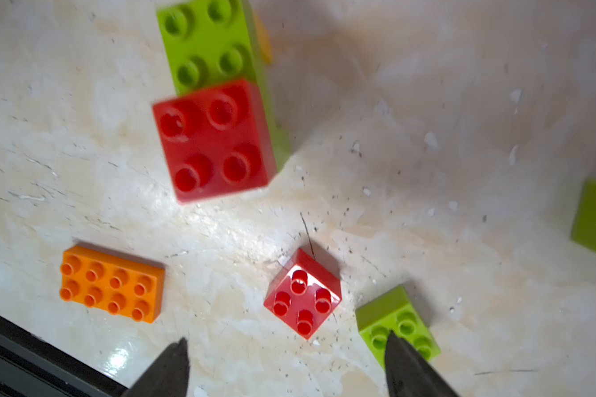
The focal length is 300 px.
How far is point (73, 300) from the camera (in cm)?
19.2
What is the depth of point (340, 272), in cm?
17.8
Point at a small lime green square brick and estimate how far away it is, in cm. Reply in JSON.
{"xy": [386, 314], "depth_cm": 16.0}
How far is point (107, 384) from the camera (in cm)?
21.5
